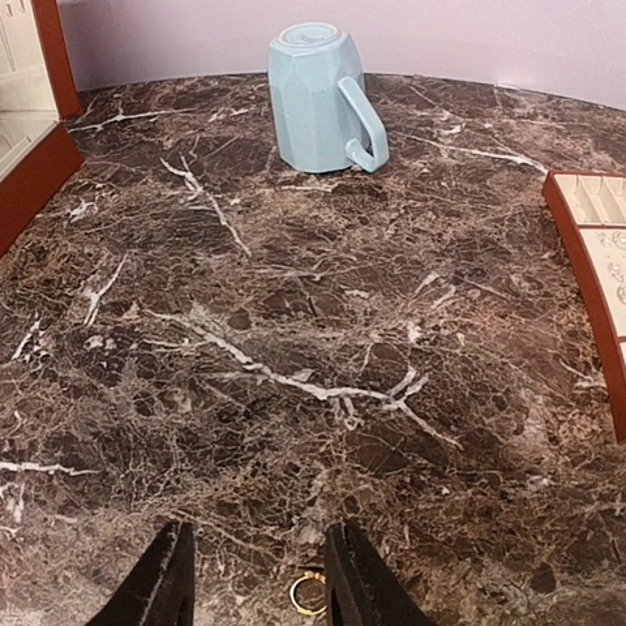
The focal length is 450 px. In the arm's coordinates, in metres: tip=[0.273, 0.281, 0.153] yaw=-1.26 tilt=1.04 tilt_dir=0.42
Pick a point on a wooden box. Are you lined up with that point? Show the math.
Wooden box: pixel (622, 224)
Going straight down, the gripper lands at: (310, 560)
Offset right in the image: about 0.254 m
Offset up in the image: about 0.185 m
Image right, in the arm's axes = (cos(yaw), sin(yaw)) = (cos(-1.26), sin(-1.26)) = (0.306, -0.952)
Image up, in the arm's axes = (-sin(yaw), cos(yaw)) = (0.952, 0.306)
Move = offset right * image right + offset up * image up = 0.254 * (0.306, -0.952) + 0.185 * (0.952, 0.306) = (0.254, -0.185) m
Target = tip + move = (0.273, 0.281) + (0.254, -0.185) = (0.527, 0.096) m
Length of the move = sqrt(0.254^2 + (-0.185)^2) = 0.314 m
Lined up (within 0.02 m)? 0.314 >= 0.02, so no
